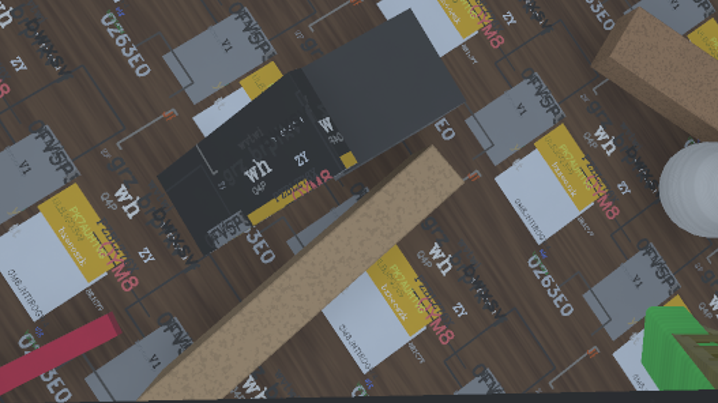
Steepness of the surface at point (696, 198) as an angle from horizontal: 49°
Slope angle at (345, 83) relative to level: 0°
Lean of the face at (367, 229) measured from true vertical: 90°
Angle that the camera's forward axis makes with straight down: 5°
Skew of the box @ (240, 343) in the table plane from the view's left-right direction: 41°
